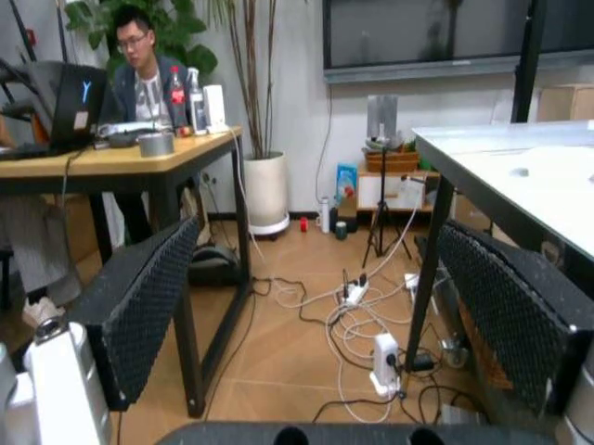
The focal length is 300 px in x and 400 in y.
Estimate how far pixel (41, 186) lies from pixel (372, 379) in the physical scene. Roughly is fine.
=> 129cm.
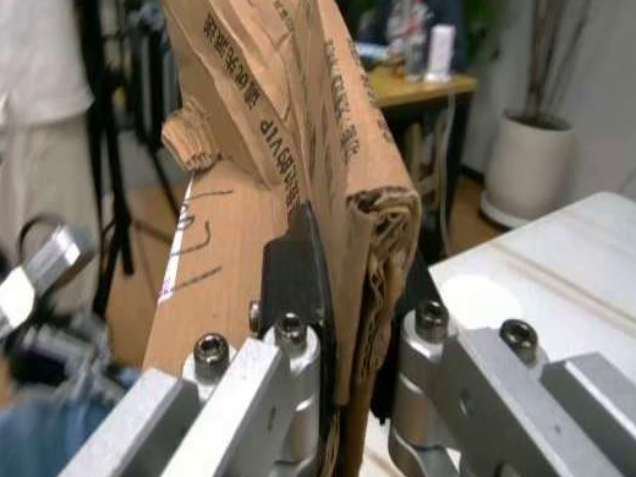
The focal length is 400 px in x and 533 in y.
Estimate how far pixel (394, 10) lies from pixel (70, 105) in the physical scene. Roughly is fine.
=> 190cm.
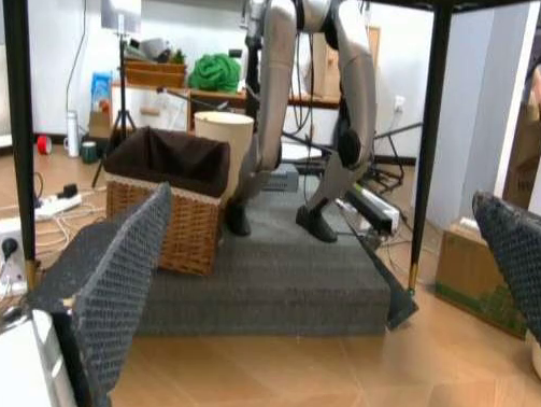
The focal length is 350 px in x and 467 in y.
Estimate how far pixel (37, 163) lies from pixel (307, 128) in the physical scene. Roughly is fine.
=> 178cm.
